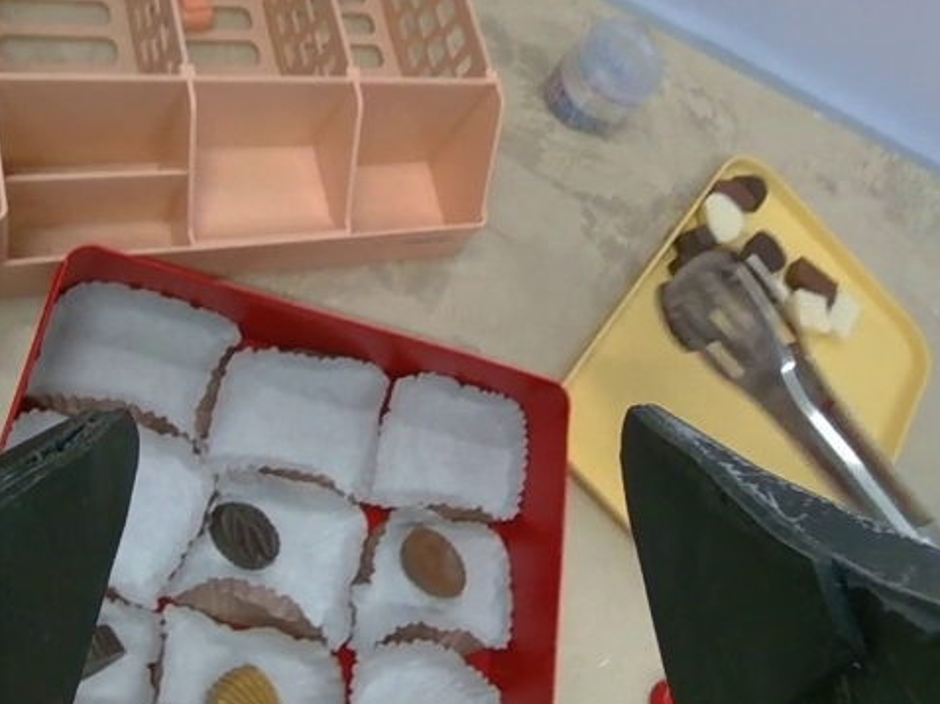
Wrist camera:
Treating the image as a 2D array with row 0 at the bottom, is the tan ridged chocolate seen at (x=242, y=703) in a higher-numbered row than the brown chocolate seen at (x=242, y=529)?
no
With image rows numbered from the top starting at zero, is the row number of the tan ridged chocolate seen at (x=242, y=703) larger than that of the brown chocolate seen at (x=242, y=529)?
yes
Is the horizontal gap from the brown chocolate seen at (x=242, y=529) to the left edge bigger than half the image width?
no
